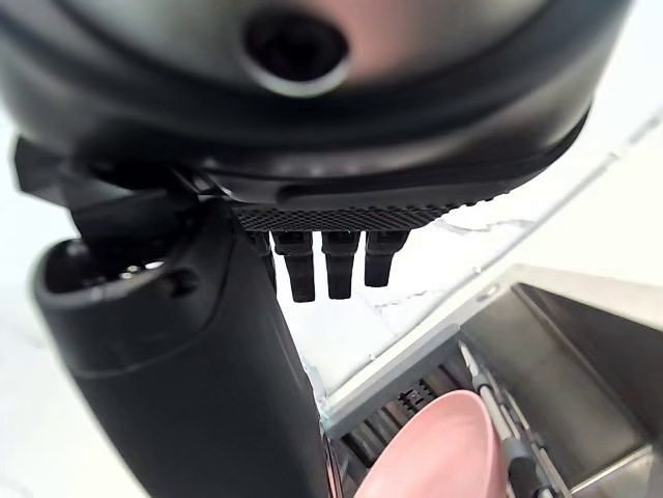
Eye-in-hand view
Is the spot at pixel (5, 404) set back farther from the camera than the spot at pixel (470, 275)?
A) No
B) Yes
B)
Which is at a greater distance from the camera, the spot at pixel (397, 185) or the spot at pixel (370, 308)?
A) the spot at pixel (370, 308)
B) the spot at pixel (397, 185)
A)
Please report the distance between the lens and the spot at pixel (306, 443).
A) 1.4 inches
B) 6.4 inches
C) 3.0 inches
C)
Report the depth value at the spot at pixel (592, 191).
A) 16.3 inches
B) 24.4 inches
A)
